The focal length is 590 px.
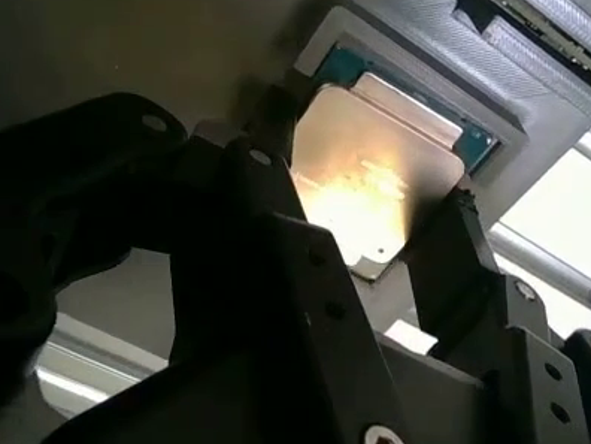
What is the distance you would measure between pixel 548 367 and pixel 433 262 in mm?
50

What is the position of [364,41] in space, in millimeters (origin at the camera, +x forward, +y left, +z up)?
(129, -16, 40)

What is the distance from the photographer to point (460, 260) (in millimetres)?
131

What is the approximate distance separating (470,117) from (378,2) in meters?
0.04

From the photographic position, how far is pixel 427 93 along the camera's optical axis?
0.445ft

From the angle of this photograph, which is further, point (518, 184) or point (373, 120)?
point (518, 184)

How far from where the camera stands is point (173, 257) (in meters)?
0.11

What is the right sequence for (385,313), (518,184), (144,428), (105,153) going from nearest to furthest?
(144,428) → (105,153) → (518,184) → (385,313)

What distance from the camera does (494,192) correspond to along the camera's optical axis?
0.16 meters

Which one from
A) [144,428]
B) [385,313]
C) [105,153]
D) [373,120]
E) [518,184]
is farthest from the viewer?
[385,313]

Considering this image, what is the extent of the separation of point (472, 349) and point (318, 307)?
4.4 cm

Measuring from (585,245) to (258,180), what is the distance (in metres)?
0.12

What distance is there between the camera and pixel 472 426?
0.272ft

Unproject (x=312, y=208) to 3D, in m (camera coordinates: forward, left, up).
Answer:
(0.147, -0.004, 0.003)

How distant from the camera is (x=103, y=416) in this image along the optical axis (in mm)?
65

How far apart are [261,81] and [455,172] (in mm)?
53

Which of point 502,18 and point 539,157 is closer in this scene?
point 502,18

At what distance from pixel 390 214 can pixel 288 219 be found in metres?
0.06

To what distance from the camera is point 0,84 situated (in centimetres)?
15.1

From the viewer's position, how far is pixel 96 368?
8.60 inches

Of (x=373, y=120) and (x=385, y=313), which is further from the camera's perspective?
(x=385, y=313)

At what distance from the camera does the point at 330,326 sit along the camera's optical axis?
7.7cm

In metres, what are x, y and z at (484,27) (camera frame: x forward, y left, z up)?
(0.115, -0.038, 0.039)
